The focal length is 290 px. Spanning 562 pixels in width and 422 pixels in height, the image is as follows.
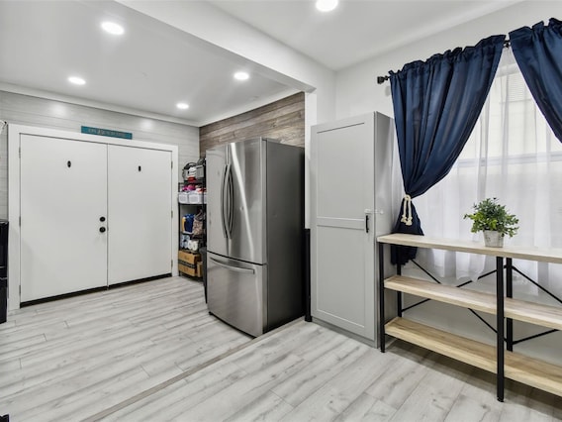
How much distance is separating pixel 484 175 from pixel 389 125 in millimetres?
851

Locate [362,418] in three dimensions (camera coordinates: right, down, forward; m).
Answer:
(0.47, 1.20, 1.69)

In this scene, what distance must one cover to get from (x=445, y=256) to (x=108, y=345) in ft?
10.3

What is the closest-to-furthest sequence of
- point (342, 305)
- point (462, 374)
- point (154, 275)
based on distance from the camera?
point (462, 374) < point (342, 305) < point (154, 275)

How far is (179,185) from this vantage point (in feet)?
16.9

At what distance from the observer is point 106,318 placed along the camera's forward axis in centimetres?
326

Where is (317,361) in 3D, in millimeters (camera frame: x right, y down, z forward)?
(281, 1171, 2270)

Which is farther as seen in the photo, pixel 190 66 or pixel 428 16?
pixel 190 66

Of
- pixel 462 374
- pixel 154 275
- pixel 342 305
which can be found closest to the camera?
pixel 462 374

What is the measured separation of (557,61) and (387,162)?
1.22 m

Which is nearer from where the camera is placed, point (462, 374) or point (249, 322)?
point (462, 374)

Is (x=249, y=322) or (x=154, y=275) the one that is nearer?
(x=249, y=322)

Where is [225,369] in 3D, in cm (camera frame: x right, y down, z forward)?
(-42, 117, 215)

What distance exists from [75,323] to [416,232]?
11.9 feet

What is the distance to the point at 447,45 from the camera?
2530 millimetres

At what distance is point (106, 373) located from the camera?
2195 millimetres

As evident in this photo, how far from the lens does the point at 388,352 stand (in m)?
2.40

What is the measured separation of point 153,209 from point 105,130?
1381 millimetres

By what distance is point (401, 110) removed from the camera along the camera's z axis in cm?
266

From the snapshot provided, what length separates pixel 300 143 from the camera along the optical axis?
11.7 feet

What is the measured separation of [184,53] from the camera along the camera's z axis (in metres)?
2.85

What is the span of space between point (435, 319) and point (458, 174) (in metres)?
1.28

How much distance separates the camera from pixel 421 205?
266cm
